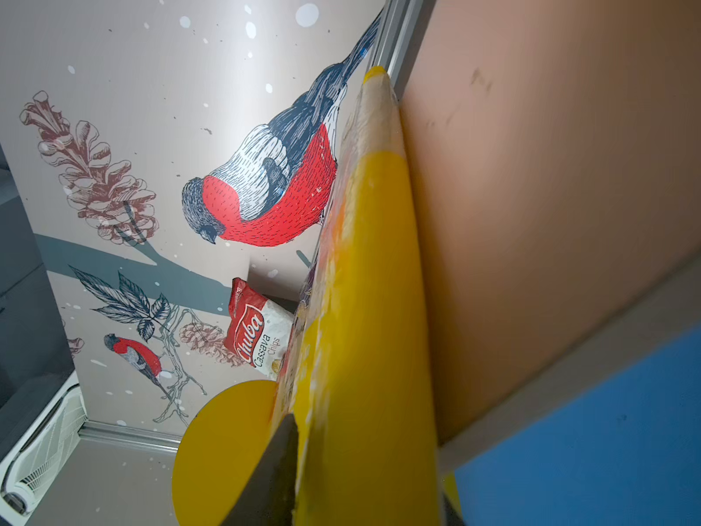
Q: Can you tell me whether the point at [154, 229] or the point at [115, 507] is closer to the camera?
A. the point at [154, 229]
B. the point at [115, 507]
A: A. the point at [154, 229]
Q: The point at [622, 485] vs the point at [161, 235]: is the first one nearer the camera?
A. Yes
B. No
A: A. Yes
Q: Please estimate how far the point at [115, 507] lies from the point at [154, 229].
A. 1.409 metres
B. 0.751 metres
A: B. 0.751 metres
